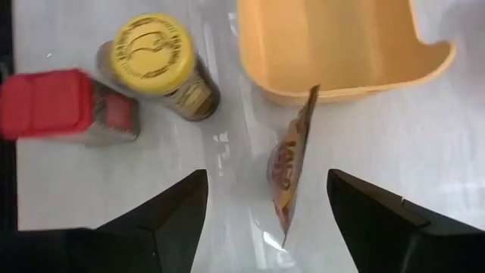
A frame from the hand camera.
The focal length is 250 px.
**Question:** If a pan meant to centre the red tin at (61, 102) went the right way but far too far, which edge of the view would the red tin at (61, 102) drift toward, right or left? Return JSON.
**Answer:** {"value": "right"}

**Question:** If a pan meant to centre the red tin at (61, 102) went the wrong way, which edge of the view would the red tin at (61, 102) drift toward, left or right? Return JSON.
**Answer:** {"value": "left"}

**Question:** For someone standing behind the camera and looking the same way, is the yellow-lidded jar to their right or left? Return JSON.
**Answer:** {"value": "left"}

